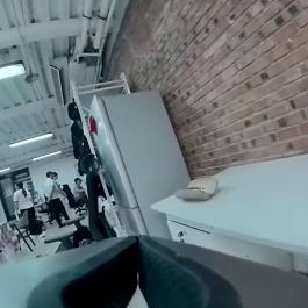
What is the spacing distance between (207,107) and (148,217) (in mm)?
843

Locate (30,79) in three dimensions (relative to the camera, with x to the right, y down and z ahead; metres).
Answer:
(-1.571, -0.965, 1.835)

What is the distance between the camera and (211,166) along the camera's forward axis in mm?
1241

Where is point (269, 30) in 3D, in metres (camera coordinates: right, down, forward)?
(0.532, -0.550, 0.625)

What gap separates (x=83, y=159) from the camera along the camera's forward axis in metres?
1.30

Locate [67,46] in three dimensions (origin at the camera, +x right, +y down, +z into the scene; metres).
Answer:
(-1.190, -1.536, 2.059)

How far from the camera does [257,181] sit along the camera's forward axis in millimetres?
637

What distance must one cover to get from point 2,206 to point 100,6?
13.827ft

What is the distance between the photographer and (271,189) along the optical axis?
0.51 meters

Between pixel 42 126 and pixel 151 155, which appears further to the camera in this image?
pixel 42 126

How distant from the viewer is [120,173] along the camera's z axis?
1.15 meters

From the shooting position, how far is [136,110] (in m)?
1.28

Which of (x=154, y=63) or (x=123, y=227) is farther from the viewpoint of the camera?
(x=123, y=227)

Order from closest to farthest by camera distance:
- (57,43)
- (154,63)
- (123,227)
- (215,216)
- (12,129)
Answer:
(215,216) < (154,63) < (123,227) < (57,43) < (12,129)

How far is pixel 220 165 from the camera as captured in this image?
1.16 meters

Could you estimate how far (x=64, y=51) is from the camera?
2.13 meters

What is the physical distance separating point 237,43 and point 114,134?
92.3 cm

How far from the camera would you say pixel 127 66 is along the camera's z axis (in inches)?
73.86

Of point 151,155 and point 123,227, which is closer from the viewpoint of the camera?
point 151,155

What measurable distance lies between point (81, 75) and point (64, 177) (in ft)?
7.35

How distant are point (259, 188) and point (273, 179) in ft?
0.27

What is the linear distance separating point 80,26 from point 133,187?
1946mm

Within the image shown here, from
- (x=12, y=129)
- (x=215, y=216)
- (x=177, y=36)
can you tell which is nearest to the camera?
(x=215, y=216)
